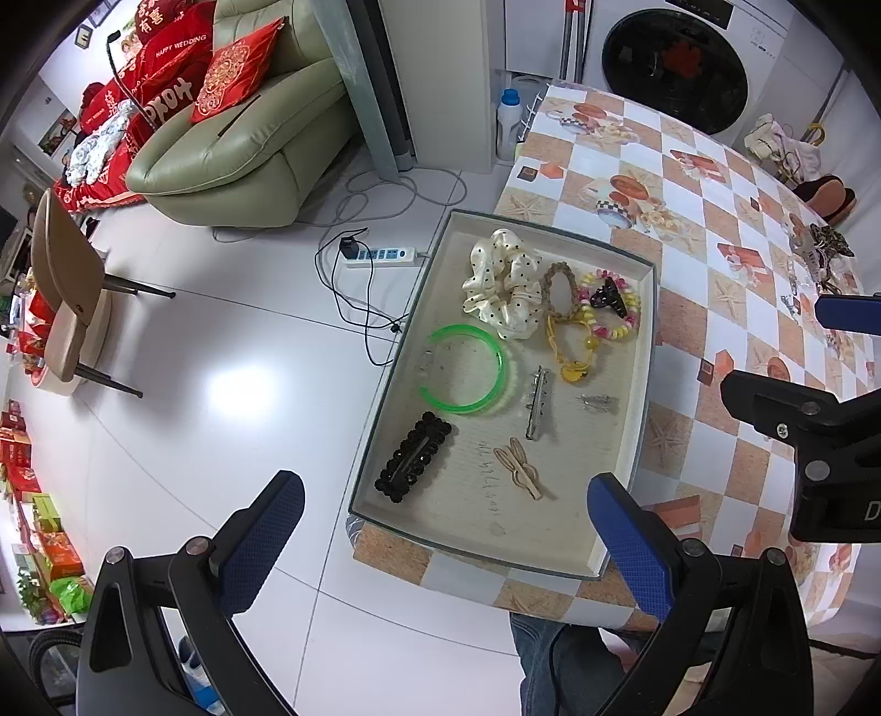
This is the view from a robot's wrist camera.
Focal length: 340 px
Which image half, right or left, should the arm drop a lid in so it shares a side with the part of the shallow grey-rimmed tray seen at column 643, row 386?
right

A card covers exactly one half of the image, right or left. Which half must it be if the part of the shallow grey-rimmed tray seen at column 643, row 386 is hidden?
right

